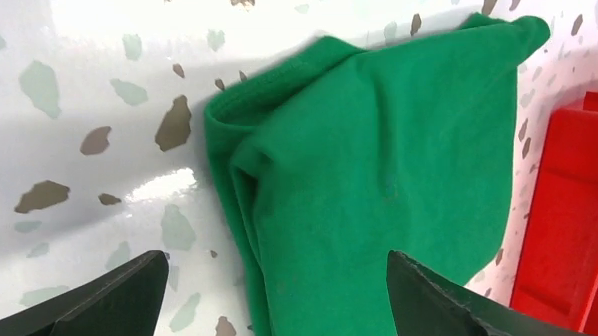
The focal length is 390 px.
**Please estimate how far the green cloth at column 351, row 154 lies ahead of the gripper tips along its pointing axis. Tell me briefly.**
Still 6.3 centimeters.

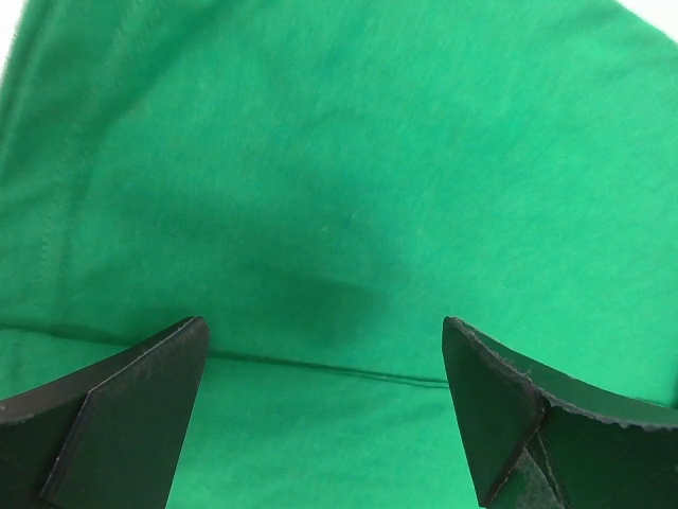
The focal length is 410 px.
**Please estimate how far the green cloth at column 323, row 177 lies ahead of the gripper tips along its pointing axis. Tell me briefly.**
Still 4.4 centimeters.

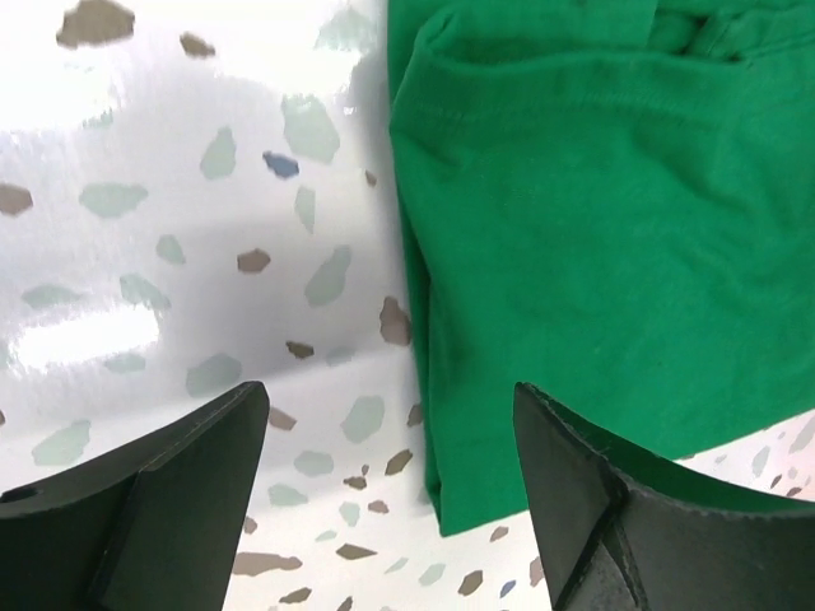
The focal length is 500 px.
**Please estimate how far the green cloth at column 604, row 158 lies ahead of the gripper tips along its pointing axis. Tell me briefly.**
Still 7.2 centimeters.

